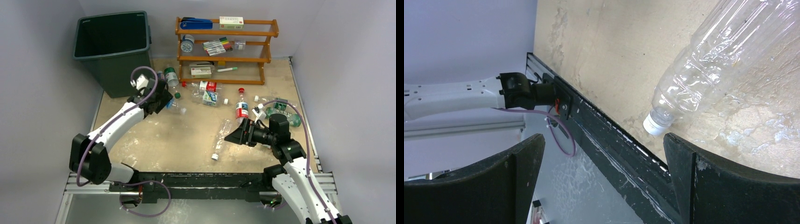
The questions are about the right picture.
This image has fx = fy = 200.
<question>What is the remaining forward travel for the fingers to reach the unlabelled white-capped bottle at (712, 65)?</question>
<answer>0.071 m</answer>
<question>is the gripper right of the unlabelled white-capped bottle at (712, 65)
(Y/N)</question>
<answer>N</answer>
